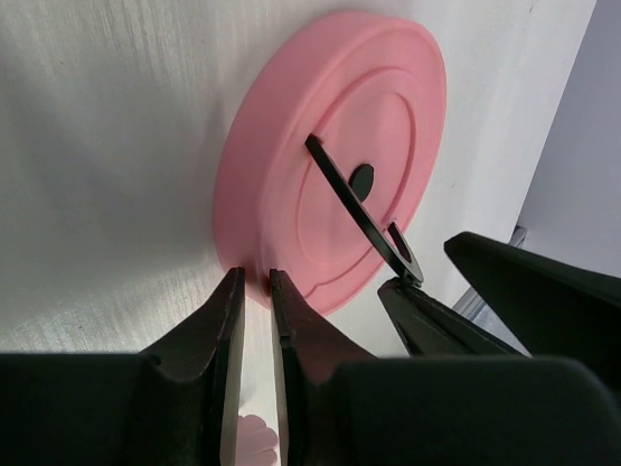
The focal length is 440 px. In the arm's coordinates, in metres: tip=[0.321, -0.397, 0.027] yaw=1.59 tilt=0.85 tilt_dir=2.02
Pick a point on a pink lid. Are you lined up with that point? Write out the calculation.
Pink lid: pixel (358, 82)
Spot straight below the gripper: (259, 280)
Gap right in the picture ~ 0.040 m
Gap up in the picture ~ 0.060 m
Picture right, in the arm's axes = (cos(yaw), sin(yaw)) = (cos(1.59), sin(1.59)) = (-0.019, 1.000)
Picture up, in the arm's axes = (-sin(yaw), cos(yaw)) = (-1.000, -0.019)
Move = gap right * picture right + gap up * picture up = 0.040 * (-0.019, 1.000) + 0.060 * (-1.000, -0.019) = (-0.061, 0.039) m
Target = tip + move = (0.321, -0.397) + (-0.061, 0.039) = (0.260, -0.358) m
Length of the move = sqrt((-0.061)**2 + 0.039**2) = 0.072 m
Lined up (within 0.02 m)? 0.072 >= 0.02, so no
